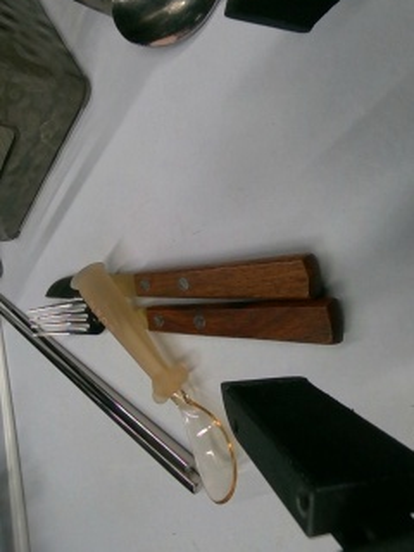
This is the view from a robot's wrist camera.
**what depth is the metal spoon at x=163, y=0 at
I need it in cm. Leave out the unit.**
14.9

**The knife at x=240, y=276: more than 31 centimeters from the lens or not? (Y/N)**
N

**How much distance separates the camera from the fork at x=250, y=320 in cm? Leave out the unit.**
15.1

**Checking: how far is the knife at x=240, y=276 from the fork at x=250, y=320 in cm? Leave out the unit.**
1.8

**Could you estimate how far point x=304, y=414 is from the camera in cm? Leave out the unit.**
7.5

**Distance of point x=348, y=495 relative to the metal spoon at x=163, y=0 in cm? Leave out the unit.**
18.0

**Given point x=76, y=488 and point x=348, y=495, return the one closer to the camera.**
point x=348, y=495

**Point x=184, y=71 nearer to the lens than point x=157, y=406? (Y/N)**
Y

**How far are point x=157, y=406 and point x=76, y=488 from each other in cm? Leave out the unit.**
13.1

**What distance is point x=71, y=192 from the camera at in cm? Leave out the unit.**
23.4

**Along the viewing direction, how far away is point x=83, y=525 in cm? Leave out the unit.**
28.7

